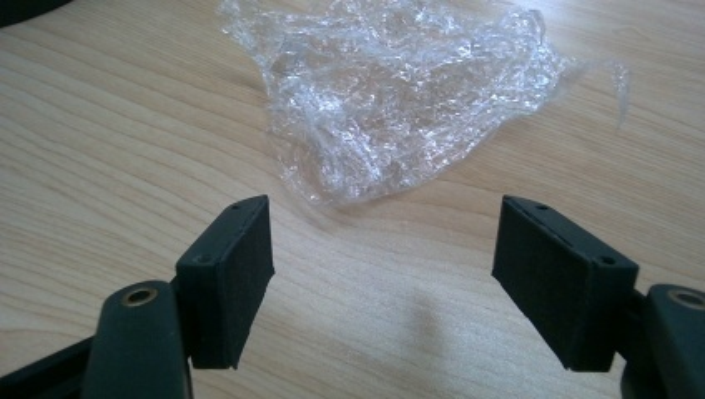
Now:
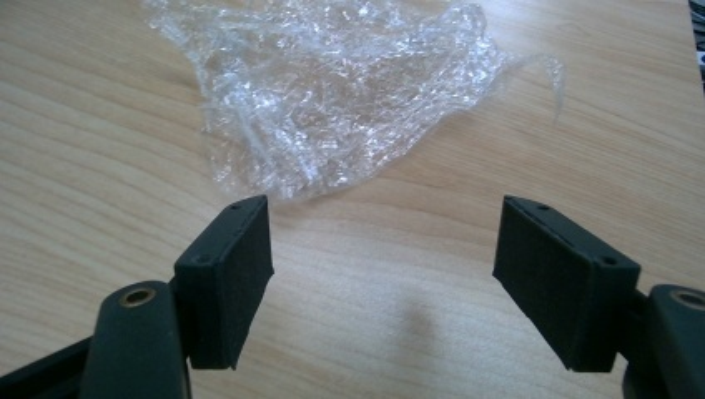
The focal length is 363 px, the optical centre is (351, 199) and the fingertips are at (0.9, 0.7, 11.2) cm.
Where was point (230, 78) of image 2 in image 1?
[293, 81]
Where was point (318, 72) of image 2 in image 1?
[380, 76]
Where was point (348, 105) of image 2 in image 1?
[408, 108]
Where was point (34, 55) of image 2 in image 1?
[111, 58]
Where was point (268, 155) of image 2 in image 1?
[334, 155]
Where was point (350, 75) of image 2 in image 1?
[411, 79]
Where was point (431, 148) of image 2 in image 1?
[489, 153]
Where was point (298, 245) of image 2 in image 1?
[360, 243]
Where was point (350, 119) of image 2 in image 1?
[409, 123]
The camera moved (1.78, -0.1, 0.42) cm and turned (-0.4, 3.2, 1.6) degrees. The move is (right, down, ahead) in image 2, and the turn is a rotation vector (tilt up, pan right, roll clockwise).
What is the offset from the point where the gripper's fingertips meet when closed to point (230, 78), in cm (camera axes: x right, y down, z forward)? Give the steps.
Same point in image 1: (293, 81)
Lens distortion: small
With the camera's turn undone = (293, 81) rotated by (0.4, -3.2, -1.6) degrees = (268, 79)
Shift in x = 268 - 230 = 38 px
Pixels from centre = 268 - 351 = -83 px
Depth = (focal length * move right - pixels from centre * move ahead) / shift = (363 * 1.78 - (-83) * 0.42) / 38 = (646.14 - (-34.86)) / 38 = 681 / 38 = 17.9 cm
Right of the camera = (x - centre x) * depth / focal length = (230 - 351) * 17.9 / 363 = -6.0 cm
Down from the camera = (y - centre y) * depth / focal length = (78 - 199) * 17.9 / 363 = -6.0 cm
From the fingertips = (right, down, depth) - fingertips = (-6.0, -6.0, 17.9) - (0.9, 0.7, 11.2) = (-6.9, -6.7, 6.7) cm
Between the fingers? no
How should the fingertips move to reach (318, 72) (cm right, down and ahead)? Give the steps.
Same point in image 1: (380, 76)
Lens distortion: small
With the camera's turn undone = (380, 76) rotated by (0.4, -3.2, -1.6) degrees = (356, 73)
Shift in x = 356 - 318 = 38 px
Pixels from centre = 356 - 351 = 5 px
Depth = (focal length * move right - pixels from centre * move ahead) / shift = (363 * 1.78 - 5 * 0.42) / 38 = (646.14 - 2.1) / 38 = 644.04 / 38 = 16.9 cm
Right of the camera = (x - centre x) * depth / focal length = (318 - 351) * 16.9 / 363 = -1.5 cm
Down from the camera = (y - centre y) * depth / focal length = (72 - 199) * 16.9 / 363 = -5.9 cm
From the fingertips = (right, down, depth) - fingertips = (-1.5, -5.9, 16.9) - (0.9, 0.7, 11.2) = (-2.4, -6.6, 5.7) cm
Between the fingers? no
